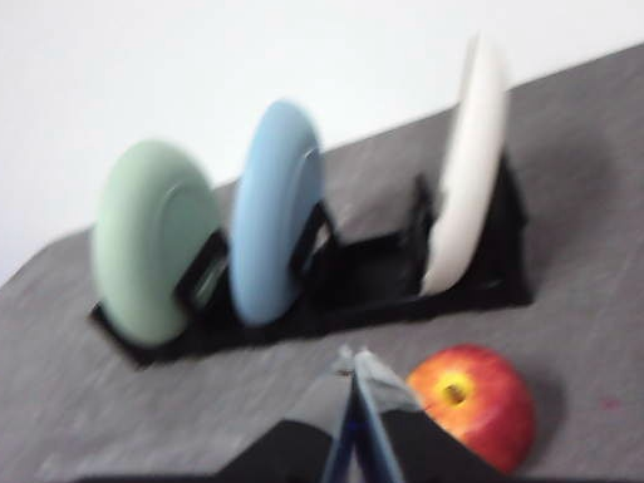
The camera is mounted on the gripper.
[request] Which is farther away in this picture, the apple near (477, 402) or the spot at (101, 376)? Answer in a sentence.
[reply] Of the apple near (477, 402) and the spot at (101, 376), the more remote from the camera is the spot at (101, 376).
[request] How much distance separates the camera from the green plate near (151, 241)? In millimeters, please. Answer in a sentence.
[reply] From the lens, the green plate near (151, 241) is about 480mm away.
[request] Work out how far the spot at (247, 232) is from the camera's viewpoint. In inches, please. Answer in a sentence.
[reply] Along the camera's viewing axis, the spot at (247, 232) is 15.8in out.
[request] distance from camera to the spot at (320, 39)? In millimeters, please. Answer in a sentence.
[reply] Along the camera's viewing axis, the spot at (320, 39) is 777mm out.
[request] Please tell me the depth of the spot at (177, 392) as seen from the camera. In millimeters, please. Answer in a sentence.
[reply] The distance from the camera to the spot at (177, 392) is 528mm.
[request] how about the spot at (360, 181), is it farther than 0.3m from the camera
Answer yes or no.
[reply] yes
